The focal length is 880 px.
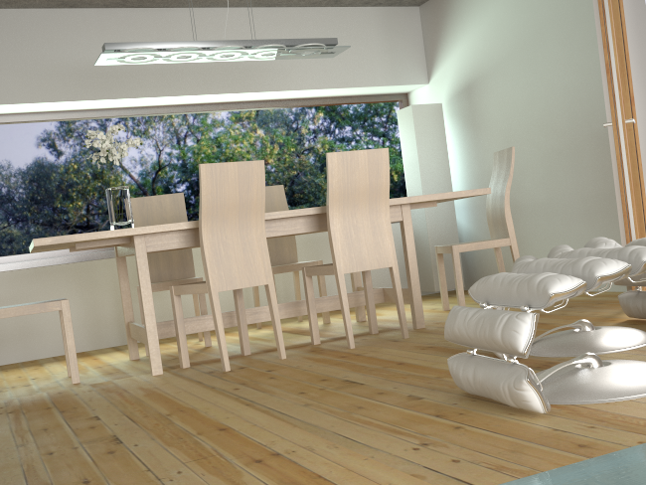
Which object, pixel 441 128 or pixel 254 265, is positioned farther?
pixel 441 128

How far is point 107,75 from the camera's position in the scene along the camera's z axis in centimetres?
655

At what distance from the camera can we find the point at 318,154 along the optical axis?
24.9ft

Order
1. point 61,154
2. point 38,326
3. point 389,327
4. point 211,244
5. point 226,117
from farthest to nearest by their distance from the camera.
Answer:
point 226,117 → point 61,154 → point 38,326 → point 389,327 → point 211,244

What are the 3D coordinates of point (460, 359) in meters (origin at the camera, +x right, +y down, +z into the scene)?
(0.45, 0.39, 2.88)

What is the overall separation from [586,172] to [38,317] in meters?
3.90

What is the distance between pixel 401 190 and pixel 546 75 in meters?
2.14

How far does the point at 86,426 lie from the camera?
333cm

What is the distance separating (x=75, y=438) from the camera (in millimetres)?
3122

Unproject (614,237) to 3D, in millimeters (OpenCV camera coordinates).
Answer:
(1878, -36, 5571)

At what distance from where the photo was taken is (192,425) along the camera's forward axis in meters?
3.06

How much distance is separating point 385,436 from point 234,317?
2760 millimetres

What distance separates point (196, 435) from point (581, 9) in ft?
13.3

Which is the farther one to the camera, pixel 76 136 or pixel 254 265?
pixel 76 136

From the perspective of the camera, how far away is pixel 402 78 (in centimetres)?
745

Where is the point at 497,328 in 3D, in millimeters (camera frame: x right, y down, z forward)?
(508, 250, 2534)

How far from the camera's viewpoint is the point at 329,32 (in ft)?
23.7

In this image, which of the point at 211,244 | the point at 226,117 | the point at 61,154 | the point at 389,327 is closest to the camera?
the point at 211,244

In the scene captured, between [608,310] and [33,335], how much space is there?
3917mm

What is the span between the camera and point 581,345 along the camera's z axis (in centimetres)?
342

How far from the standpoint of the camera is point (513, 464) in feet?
6.67

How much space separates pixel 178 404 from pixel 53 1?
3790 millimetres
